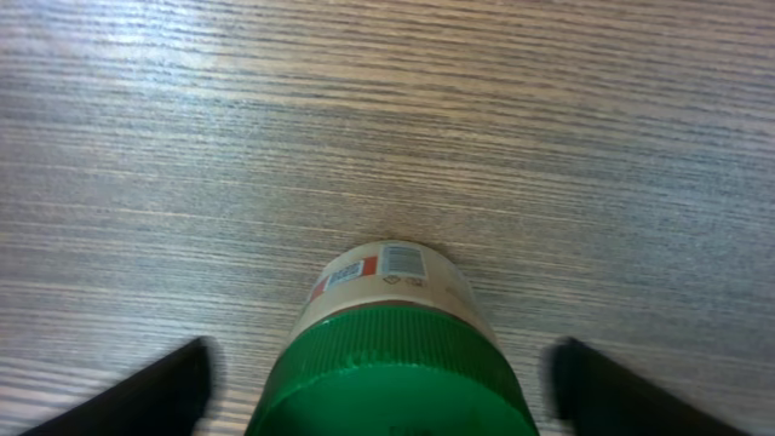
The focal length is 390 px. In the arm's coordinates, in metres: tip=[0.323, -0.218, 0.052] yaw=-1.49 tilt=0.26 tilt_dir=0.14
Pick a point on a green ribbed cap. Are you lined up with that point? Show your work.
Green ribbed cap: at (394, 368)
Going straight down, the gripper lands at: (384, 358)
Offset right in the image: about 0.003 m
Offset up in the image: about 0.008 m (as if seen from straight overhead; perspective puts the point's pixel below the landing spot)
Image right, in the arm's axes = (cos(yaw), sin(yaw)) = (cos(-1.49), sin(-1.49)) = (0.081, -0.997)
Image up, in the arm's axes = (-sin(yaw), cos(yaw)) = (0.997, 0.081)
Move = offset right * image right + offset up * image up = 0.003 * (0.081, -0.997) + 0.008 * (0.997, 0.081) = (0.008, -0.002) m
Goal = tip + move = (0.323, -0.218) + (0.008, -0.002) = (0.331, -0.220) m
Length of the move = sqrt(0.008^2 + (-0.002)^2) = 0.008 m
Lined up (within 0.02 m)? 0.008 < 0.02, so yes
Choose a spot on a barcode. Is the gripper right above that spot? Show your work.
Barcode: at (402, 259)
Going straight down, the gripper lands at: (384, 358)
Offset right in the image: about 0.005 m
Offset up in the image: about 0.014 m
Image right, in the arm's axes = (cos(yaw), sin(yaw)) = (cos(-1.49), sin(-1.49)) = (0.081, -0.997)
Image up, in the arm's axes = (-sin(yaw), cos(yaw)) = (0.997, 0.081)
Move = offset right * image right + offset up * image up = 0.005 * (0.081, -0.997) + 0.014 * (0.997, 0.081) = (0.014, -0.004) m
Goal = tip + move = (0.323, -0.218) + (0.014, -0.004) = (0.337, -0.222) m
Length of the move = sqrt(0.014^2 + (-0.004)^2) = 0.015 m
Lined up (within 0.02 m)? 0.015 < 0.02, so yes
